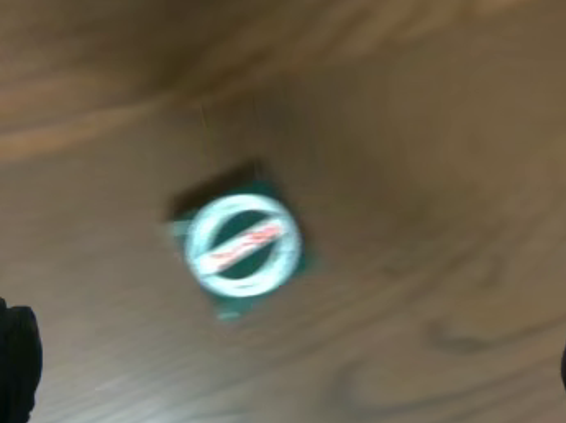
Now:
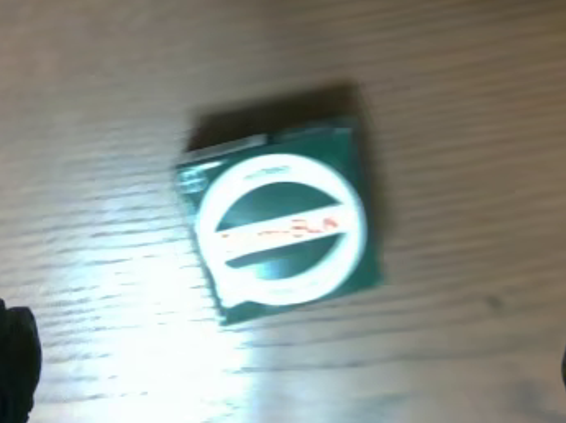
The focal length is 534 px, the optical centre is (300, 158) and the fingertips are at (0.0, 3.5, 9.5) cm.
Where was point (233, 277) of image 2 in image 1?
[221, 282]
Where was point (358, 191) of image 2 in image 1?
[283, 207]
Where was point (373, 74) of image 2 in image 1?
[269, 149]
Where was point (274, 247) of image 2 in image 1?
[243, 255]
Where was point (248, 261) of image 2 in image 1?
[229, 268]
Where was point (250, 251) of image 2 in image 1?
[228, 262]
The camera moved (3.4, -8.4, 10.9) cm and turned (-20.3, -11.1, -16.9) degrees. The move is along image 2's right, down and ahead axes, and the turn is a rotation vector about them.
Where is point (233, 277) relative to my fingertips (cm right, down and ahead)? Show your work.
In image 1: (221, 282)
Lens distortion: small
With the camera's turn undone = (221, 282) rotated by (20.3, 11.1, 16.9) degrees = (321, 80)
Parallax in y = 80 - 277 = -197 px
Pixels from centre = 80 - 158 = -78 px
Depth = (focal length × move down - pixels from centre × move ahead) / parallax = (534 × (-8.4) - (-78) × 10.9) / (-197) = (-4485.6 - (-850.2)) / (-197) = -3635.4 / (-197) = 18.5 cm
Right of the camera = (x - centre x) × depth / focal length = (233 - 300) × 18.5 / 534 = -2.3 cm
Down from the camera = (y - centre y) × depth / focal length = (277 - 158) × 18.5 / 534 = 4.1 cm
From the fingertips = (right, down, depth) - fingertips = (-2.3, 4.1, 18.5) - (0.0, 3.5, 9.5) = (-2.3, 0.6, 9.0) cm
Between the fingers? no
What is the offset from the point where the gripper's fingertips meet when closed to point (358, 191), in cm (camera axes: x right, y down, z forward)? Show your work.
In image 1: (283, 207)
Lens distortion: small
With the camera's turn undone = (283, 207) rotated by (20.3, 11.1, 16.9) degrees = (403, 24)
Parallax in y = 24 - 191 = -167 px
Pixels from centre = 24 - 158 = -134 px
Depth = (focal length × move down - pixels from centre × move ahead) / parallax = (534 × (-8.4) - (-134) × 10.9) / (-167) = (-4485.6 - (-1460.6)) / (-167) = -3025 / (-167) = 18.1 cm
Right of the camera = (x - centre x) × depth / focal length = (358 - 300) × 18.1 / 534 = 2.0 cm
Down from the camera = (y - centre y) × depth / focal length = (191 - 158) × 18.1 / 534 = 1.1 cm
From the fingertips = (right, down, depth) - fingertips = (2.0, 1.1, 18.1) - (0.0, 3.5, 9.5) = (2.0, -2.4, 8.6) cm
Between the fingers? no
